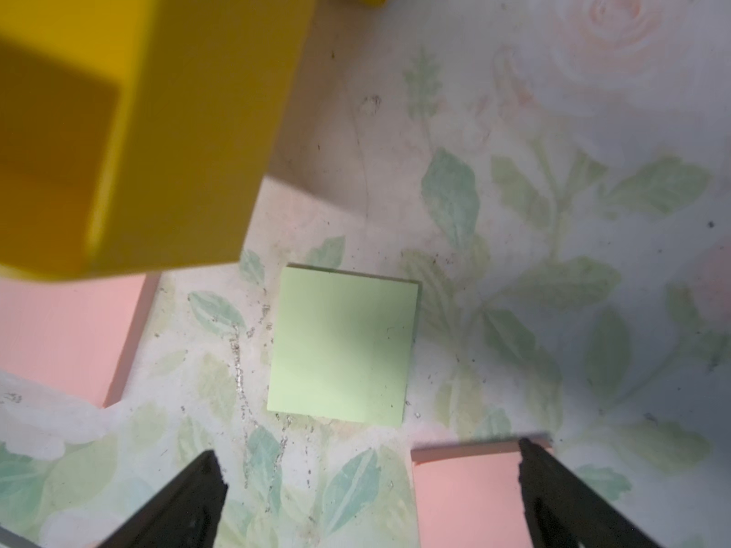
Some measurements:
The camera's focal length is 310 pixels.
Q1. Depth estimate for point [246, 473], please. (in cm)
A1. About 17.7 centimeters

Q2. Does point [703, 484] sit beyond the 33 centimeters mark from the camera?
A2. No

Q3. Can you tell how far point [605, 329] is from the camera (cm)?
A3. About 17.4 centimeters

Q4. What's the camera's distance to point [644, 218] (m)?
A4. About 0.175 meters

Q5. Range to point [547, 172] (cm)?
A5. About 17.6 centimeters

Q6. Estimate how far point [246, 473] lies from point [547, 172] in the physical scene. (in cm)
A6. About 23.7 centimeters

